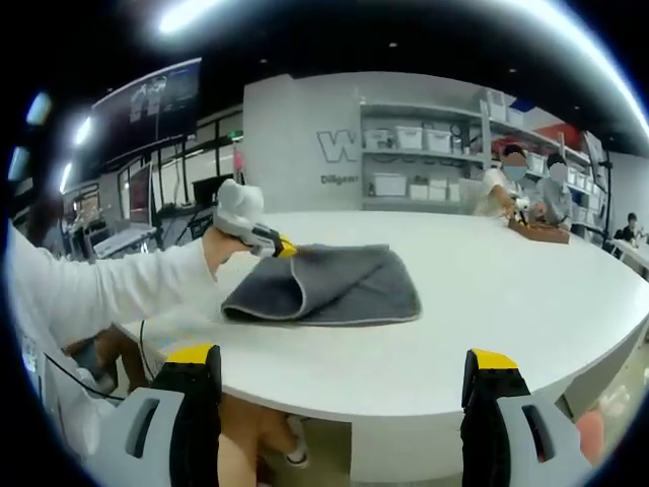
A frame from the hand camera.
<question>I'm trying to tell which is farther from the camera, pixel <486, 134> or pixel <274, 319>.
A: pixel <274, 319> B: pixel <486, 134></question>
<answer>B</answer>
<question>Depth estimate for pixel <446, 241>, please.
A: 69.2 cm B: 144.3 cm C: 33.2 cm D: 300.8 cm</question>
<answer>A</answer>
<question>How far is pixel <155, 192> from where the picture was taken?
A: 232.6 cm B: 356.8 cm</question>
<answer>B</answer>
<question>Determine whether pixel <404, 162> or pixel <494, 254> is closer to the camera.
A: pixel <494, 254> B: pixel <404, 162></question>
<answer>A</answer>
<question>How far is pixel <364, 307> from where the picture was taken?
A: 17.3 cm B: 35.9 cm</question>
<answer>B</answer>
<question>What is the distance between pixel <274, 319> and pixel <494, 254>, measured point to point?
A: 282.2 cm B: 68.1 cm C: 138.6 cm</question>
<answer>B</answer>
